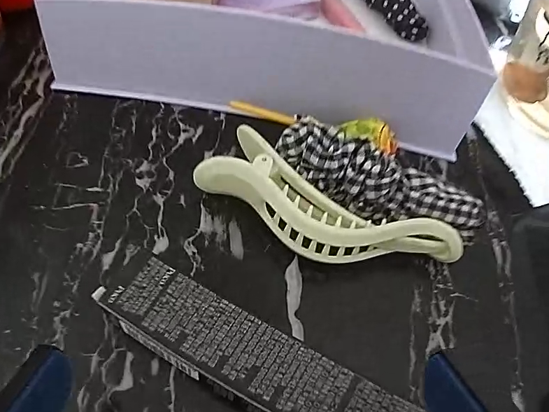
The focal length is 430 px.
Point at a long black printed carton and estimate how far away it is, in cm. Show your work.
Position in the image: (265, 367)
Edges: (242, 400), (279, 330)
Span in the image = √((279 - 242)² + (400 - 330)²) = 79 px
Physical span ≈ 2.5 cm
Distance from the camera = focal length × physical span / span in the image = 430 × 2.5 / 79 = 13.6 cm
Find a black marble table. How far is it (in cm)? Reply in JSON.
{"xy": [0, 240], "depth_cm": 16.4}
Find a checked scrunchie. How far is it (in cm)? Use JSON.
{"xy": [371, 169], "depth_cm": 16.0}
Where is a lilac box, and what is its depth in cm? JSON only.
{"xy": [259, 58], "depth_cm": 18.0}
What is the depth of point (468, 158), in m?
0.208
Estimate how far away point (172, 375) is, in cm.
14.2
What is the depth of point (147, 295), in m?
0.137
